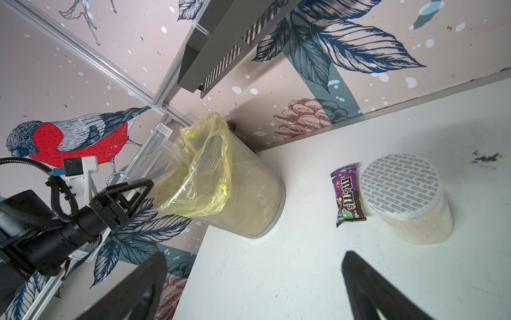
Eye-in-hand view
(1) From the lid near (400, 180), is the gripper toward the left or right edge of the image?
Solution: left
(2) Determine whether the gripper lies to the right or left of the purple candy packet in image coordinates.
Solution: left
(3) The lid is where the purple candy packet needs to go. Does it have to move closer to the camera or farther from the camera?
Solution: closer
